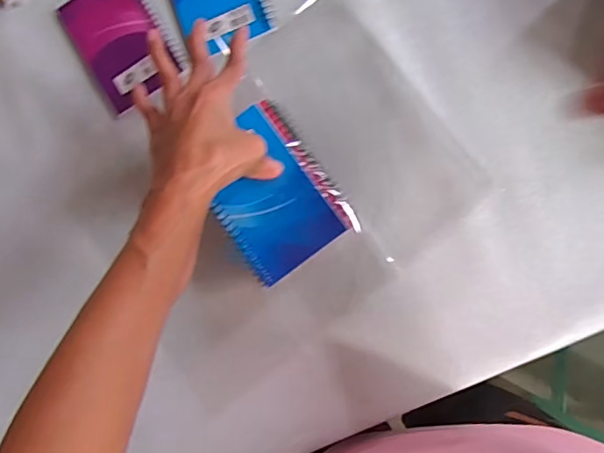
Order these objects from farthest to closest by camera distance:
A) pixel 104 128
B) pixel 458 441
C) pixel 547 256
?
pixel 104 128, pixel 547 256, pixel 458 441

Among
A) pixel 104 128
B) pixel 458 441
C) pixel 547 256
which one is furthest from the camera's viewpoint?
pixel 104 128

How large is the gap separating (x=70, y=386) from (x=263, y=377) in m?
0.233

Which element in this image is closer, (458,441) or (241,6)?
(458,441)

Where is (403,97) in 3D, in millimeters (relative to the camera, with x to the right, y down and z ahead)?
(92, -118, 450)

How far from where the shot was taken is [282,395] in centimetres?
46.2

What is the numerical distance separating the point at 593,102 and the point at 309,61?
25.1 centimetres

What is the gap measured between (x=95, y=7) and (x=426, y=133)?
1.145 feet

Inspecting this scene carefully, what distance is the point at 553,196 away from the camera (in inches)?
17.16

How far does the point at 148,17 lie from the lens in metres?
0.479

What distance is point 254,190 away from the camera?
41.2 centimetres

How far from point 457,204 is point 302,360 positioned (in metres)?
0.200

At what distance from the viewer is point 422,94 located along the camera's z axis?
1.472ft

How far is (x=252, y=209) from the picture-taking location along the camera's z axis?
41.2 cm

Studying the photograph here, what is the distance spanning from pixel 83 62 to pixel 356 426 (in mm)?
436

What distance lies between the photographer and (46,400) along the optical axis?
249 millimetres

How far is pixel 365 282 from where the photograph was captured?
0.450 meters

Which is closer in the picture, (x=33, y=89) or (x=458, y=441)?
(x=458, y=441)

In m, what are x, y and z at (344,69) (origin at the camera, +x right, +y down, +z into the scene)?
(0.040, -0.145, 0.457)

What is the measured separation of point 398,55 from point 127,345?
34.0 centimetres

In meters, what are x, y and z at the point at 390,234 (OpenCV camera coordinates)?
(0.079, 0.007, 0.446)

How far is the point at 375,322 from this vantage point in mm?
449

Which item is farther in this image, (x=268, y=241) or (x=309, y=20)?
(x=309, y=20)
